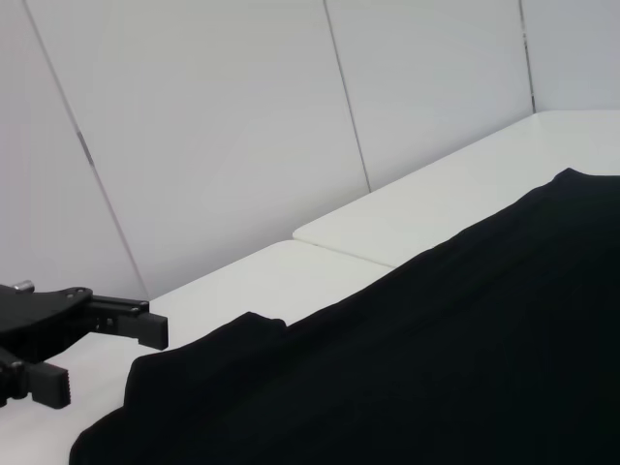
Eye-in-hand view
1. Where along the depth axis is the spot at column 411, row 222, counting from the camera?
30.3 inches.
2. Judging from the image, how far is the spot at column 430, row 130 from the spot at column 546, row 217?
15.5 inches.
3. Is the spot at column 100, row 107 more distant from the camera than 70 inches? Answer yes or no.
No.
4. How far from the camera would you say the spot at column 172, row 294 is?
29.9 inches.
